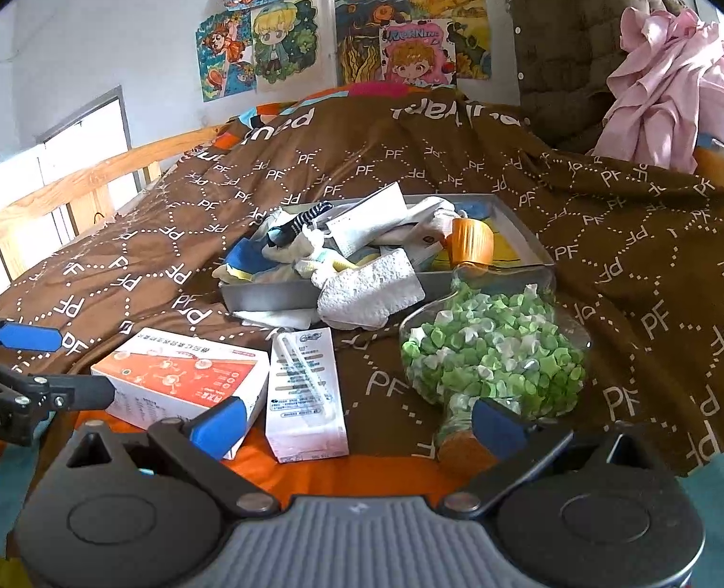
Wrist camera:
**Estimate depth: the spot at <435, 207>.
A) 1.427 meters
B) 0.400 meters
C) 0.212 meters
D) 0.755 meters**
B

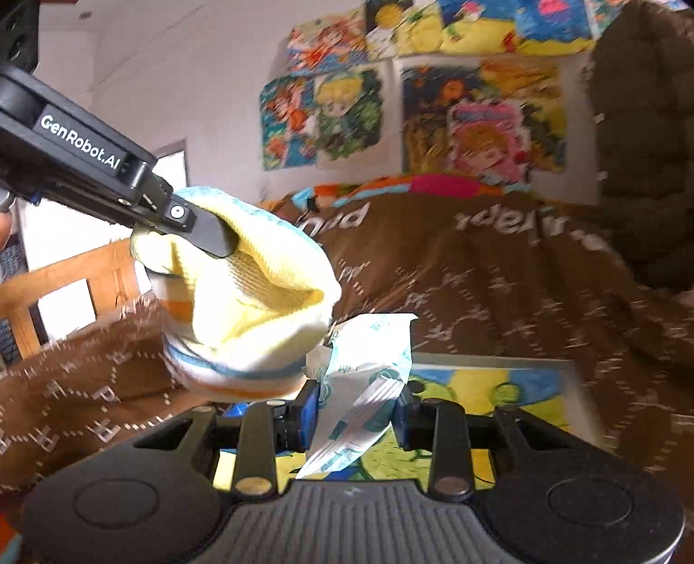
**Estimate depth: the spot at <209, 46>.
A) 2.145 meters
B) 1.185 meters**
B

